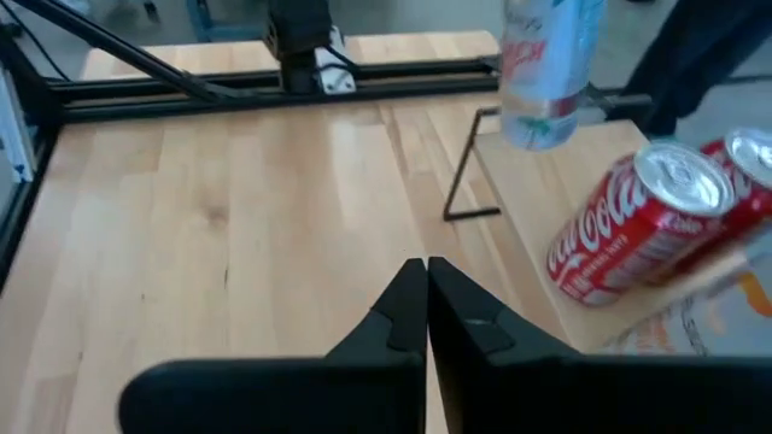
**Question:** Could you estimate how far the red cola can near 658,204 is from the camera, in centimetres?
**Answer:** 21.7

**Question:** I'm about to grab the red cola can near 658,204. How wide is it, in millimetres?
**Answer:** 67

